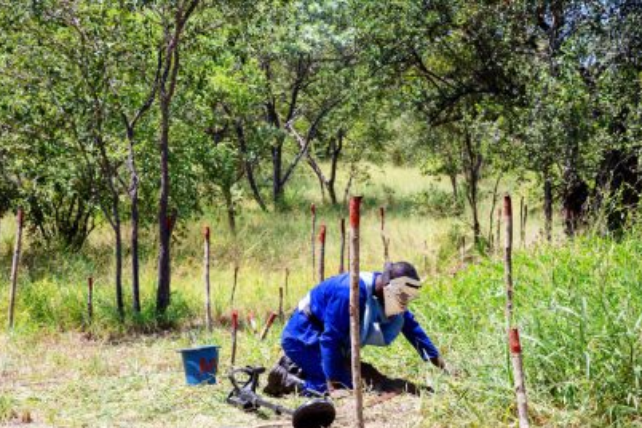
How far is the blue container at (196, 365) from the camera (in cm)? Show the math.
Edge pixels: (178, 351), (218, 351)
True size ≈ 29.7 cm
Size in the image = 218 − 178 = 40 px
Focal length ≈ 920 px
Distance from the camera = focal length × true size ÷ size in the image = 920 × 29.7 ÷ 40 = 683.1 cm
